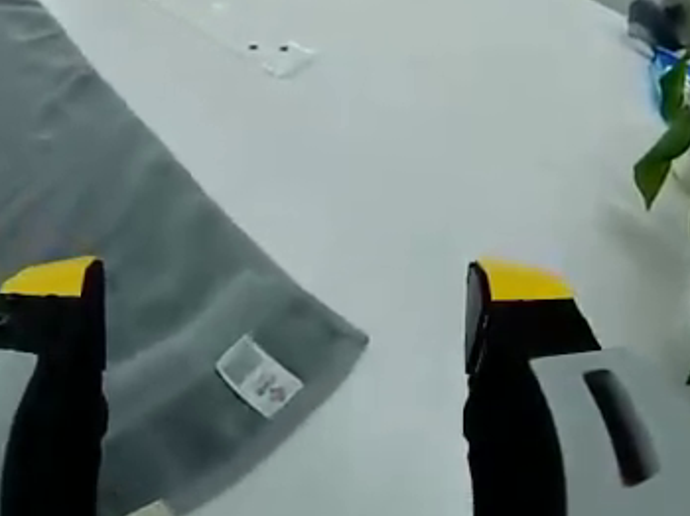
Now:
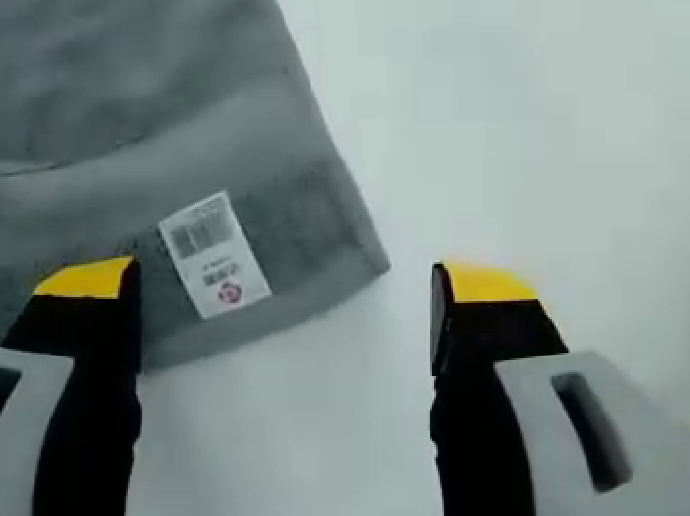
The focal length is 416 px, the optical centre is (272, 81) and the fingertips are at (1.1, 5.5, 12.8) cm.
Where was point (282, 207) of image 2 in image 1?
[285, 330]
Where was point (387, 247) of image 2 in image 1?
[360, 329]
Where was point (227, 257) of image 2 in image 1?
[265, 373]
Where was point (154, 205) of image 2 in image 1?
[204, 359]
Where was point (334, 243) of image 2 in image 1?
[327, 340]
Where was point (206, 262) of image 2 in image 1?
[254, 381]
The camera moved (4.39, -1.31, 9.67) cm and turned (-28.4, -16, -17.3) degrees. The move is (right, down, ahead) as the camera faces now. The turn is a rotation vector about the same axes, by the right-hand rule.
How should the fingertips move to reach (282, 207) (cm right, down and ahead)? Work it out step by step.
Same point in image 1: (285, 330)
Lens distortion: too large to triangulate
Estimated depth: about 16.2 cm
Right of the camera: about 0.4 cm
Down from the camera: about 5.1 cm
From the fingertips = (right, down, depth) - fingertips = (0.4, 5.1, 16.2) - (1.1, 5.5, 12.8) = (-0.7, -0.4, 3.4) cm
Between the fingers? no
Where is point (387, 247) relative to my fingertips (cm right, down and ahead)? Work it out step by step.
Same point in image 1: (360, 329)
Lens distortion: too large to triangulate
Estimated depth: about 15.4 cm
Right of the camera: about 4.6 cm
Down from the camera: about 6.7 cm
From the fingertips = (right, down, depth) - fingertips = (4.6, 6.7, 15.4) - (1.1, 5.5, 12.8) = (3.5, 1.2, 2.6) cm
Between the fingers? no
